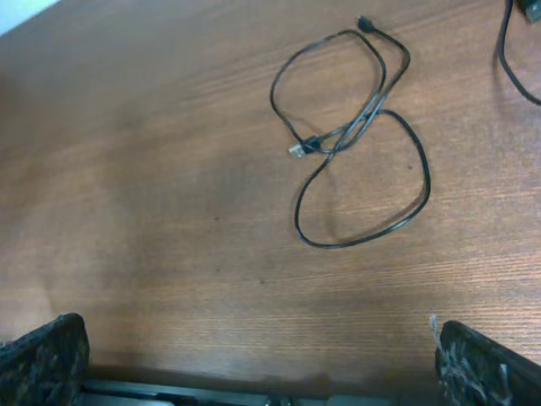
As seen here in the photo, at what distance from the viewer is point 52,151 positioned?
1.927ft

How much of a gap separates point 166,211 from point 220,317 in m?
0.145

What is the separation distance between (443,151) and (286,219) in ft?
0.476

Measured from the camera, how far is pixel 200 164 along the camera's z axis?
421mm

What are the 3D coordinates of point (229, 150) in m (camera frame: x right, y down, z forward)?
(-0.046, -0.059, 0.408)

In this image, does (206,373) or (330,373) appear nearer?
(330,373)

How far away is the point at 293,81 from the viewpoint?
400 millimetres

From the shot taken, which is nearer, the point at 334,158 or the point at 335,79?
the point at 334,158

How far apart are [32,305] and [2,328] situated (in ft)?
0.197

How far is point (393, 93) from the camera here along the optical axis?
13.34 inches

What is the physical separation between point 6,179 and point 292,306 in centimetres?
58.9

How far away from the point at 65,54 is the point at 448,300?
2.522 feet

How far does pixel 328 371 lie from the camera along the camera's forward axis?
28.0 centimetres

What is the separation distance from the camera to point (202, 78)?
47.5cm

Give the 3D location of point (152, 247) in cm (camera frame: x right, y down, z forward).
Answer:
(-13.3, 5.0, 40.9)

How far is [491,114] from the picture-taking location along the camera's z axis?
29.2 cm

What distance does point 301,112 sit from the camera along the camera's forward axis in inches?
14.97

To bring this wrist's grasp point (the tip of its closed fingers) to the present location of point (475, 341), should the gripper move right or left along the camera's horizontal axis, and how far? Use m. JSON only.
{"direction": "right", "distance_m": 0.047}

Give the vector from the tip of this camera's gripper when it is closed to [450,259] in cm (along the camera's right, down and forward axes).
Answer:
(13.3, 0.7, 17.4)

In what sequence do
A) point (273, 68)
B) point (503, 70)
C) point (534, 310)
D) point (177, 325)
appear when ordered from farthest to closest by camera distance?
point (273, 68) → point (177, 325) → point (503, 70) → point (534, 310)

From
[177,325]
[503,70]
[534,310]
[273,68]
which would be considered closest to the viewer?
[534,310]

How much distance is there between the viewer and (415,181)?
301 mm

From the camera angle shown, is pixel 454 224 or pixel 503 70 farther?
pixel 503 70

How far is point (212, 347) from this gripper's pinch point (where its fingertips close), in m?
0.262

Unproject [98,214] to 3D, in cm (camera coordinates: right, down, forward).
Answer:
(-22.5, 1.5, 47.4)

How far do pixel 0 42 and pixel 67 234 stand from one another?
2.393 feet

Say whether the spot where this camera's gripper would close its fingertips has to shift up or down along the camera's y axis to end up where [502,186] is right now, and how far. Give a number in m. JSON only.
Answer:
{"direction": "up", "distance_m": 0.047}
